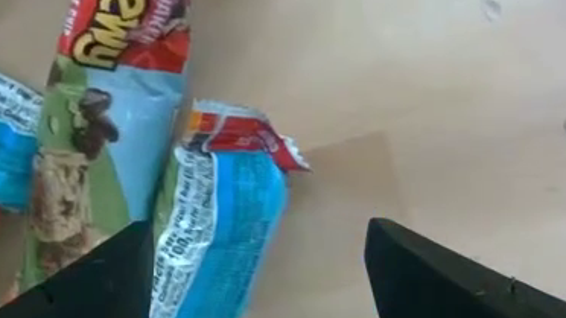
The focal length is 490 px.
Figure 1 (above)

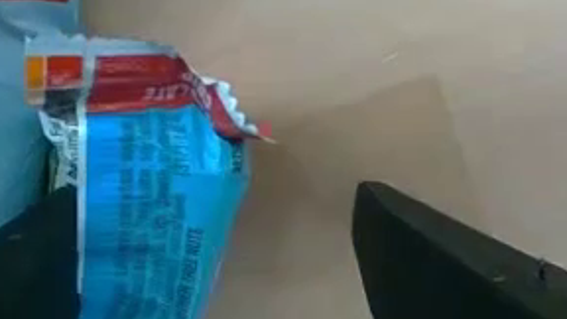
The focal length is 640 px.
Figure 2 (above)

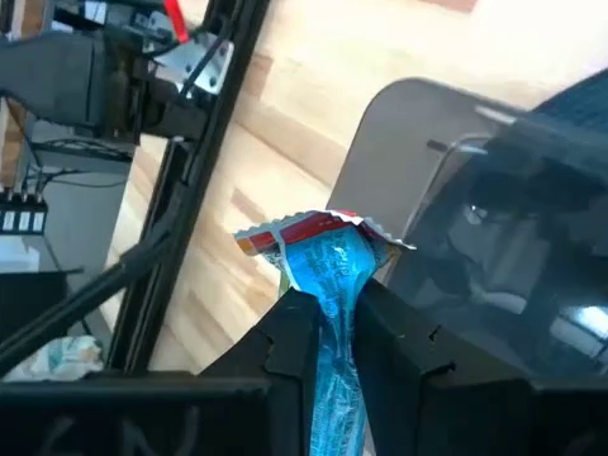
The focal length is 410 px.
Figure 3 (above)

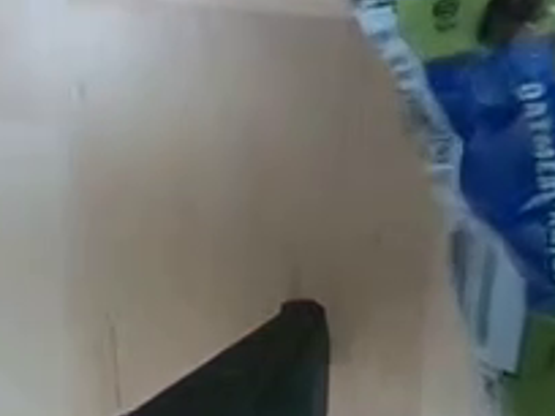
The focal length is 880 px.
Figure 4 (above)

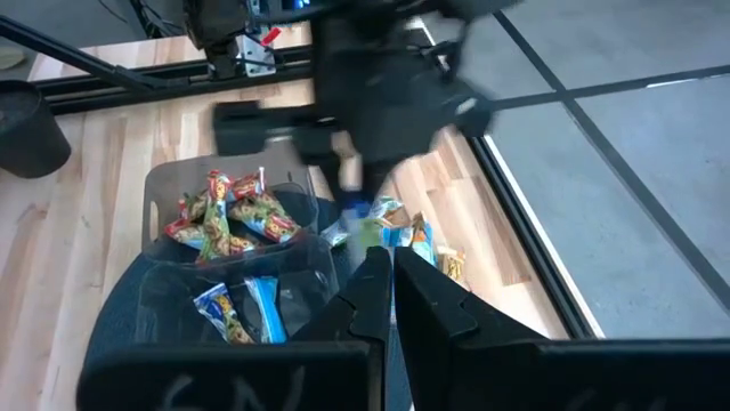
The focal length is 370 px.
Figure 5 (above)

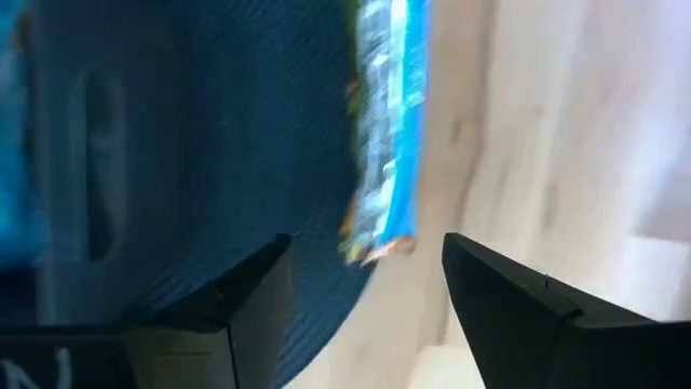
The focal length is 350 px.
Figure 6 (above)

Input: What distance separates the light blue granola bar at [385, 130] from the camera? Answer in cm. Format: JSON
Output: {"estimate_cm": 12.8}
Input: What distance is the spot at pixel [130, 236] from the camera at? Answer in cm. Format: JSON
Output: {"estimate_cm": 11.7}
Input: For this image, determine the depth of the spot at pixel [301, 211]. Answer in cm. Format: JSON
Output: {"estimate_cm": 16.3}
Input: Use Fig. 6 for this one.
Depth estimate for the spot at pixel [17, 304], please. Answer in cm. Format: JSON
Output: {"estimate_cm": 14.0}
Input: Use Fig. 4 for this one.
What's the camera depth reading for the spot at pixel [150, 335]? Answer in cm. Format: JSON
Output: {"estimate_cm": 11.4}
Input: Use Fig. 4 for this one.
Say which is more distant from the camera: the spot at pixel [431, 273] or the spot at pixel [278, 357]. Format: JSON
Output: {"estimate": "spot at pixel [431, 273]"}
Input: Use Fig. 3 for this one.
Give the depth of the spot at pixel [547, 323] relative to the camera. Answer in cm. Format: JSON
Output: {"estimate_cm": 20.9}
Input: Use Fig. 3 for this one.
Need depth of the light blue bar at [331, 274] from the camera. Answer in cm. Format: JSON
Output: {"estimate_cm": 9.4}
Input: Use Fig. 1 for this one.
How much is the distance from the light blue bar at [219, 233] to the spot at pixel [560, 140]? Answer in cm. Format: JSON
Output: {"estimate_cm": 9.3}
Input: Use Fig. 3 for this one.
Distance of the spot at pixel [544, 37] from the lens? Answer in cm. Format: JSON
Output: {"estimate_cm": 22.4}
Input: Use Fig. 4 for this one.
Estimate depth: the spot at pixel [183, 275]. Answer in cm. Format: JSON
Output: {"estimate_cm": 11.2}
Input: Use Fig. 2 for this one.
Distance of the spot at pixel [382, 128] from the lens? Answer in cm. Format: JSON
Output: {"estimate_cm": 10.8}
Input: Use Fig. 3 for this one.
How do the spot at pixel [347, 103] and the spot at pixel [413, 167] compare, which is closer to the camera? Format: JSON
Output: {"estimate": "spot at pixel [413, 167]"}
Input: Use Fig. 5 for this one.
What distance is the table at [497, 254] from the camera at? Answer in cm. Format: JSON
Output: {"estimate_cm": 49.1}
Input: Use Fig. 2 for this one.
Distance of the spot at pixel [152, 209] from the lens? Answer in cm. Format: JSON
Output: {"estimate_cm": 9.4}
